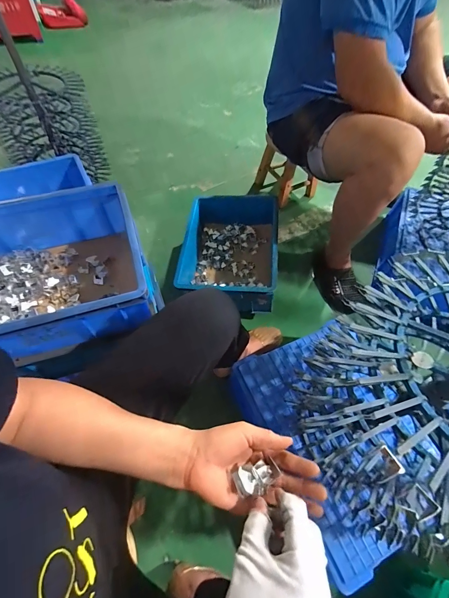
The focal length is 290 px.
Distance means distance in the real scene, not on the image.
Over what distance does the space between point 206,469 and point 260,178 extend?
3.813ft

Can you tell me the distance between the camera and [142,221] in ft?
3.552

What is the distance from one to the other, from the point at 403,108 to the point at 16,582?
0.958m

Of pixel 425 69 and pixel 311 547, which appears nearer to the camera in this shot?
pixel 311 547

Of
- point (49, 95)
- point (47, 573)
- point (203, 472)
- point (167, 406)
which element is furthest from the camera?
point (49, 95)

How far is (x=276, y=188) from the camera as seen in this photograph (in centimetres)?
125.3

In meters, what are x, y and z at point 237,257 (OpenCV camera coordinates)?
(0.047, -0.152, 1.055)

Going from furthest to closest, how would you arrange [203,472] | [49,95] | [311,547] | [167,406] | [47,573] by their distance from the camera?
[49,95] > [167,406] > [203,472] > [311,547] > [47,573]

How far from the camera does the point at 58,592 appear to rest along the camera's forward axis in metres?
0.194

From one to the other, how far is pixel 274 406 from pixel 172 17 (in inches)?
97.17

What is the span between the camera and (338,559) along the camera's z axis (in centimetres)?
52.5

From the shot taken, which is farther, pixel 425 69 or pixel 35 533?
pixel 425 69

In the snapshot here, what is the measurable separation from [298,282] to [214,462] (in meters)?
0.786

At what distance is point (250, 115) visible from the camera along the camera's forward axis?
166.6cm

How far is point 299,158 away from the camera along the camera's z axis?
943mm

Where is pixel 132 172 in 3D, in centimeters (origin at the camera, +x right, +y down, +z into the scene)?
(-43.1, -59.6, 136.3)

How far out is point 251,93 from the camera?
160.2 centimetres

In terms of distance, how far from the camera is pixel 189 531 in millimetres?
661

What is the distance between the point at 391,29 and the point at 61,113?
3.350ft

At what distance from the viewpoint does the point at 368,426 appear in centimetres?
53.9

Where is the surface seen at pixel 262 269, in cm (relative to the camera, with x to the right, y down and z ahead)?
(13.0, -10.1, 100.4)

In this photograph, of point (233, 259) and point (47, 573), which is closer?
point (47, 573)

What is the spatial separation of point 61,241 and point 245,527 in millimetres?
687
